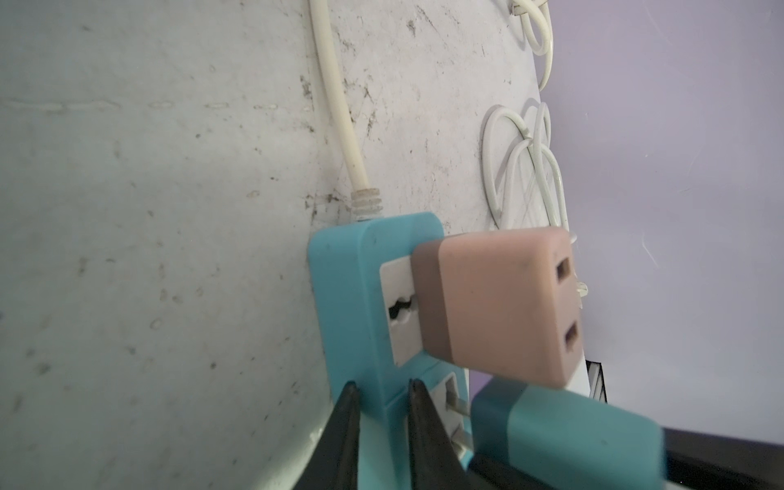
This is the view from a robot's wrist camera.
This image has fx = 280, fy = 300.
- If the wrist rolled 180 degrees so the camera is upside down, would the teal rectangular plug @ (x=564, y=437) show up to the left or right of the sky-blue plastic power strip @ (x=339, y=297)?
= left
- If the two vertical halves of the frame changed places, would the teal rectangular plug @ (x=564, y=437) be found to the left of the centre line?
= yes
